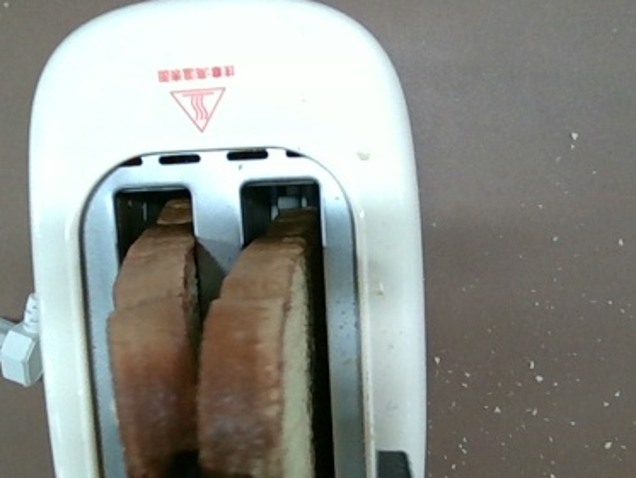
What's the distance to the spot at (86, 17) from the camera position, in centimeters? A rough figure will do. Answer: About 36cm
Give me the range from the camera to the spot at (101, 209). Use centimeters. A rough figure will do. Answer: About 21cm
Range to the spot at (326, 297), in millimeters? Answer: About 214mm
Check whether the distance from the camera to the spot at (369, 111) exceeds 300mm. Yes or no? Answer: No
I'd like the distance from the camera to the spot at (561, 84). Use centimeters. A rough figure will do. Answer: About 35cm
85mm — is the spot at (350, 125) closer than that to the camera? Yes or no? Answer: No
